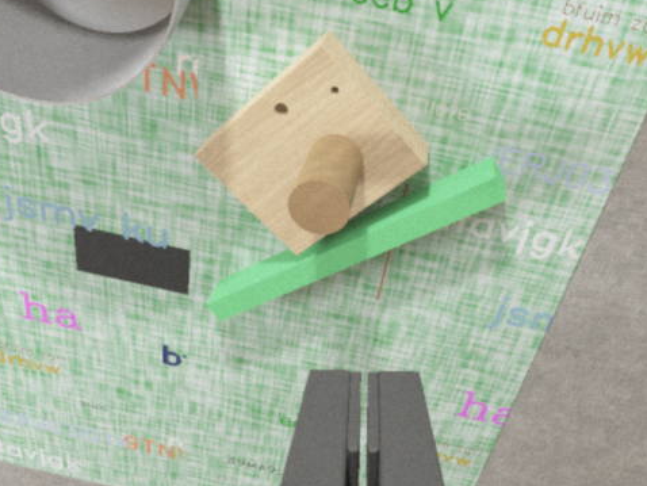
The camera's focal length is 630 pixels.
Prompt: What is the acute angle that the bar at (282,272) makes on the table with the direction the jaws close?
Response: Approximately 32 degrees

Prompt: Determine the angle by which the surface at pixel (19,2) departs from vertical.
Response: Approximately 14 degrees

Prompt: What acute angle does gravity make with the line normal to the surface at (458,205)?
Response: Approximately 0 degrees

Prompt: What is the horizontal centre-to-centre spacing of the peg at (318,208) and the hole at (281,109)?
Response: Approximately 4 cm

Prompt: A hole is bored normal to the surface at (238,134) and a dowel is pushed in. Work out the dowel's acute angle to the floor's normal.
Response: Approximately 0 degrees

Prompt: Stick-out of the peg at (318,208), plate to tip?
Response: Approximately 5 cm

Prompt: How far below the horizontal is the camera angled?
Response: Approximately 54 degrees

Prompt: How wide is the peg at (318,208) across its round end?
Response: Approximately 3 cm

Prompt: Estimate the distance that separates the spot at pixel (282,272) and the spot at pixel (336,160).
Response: Approximately 10 cm

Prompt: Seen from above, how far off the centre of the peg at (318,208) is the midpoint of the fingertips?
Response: Approximately 6 cm

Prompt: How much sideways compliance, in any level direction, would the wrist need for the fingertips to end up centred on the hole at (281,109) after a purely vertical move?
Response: Approximately 7 cm

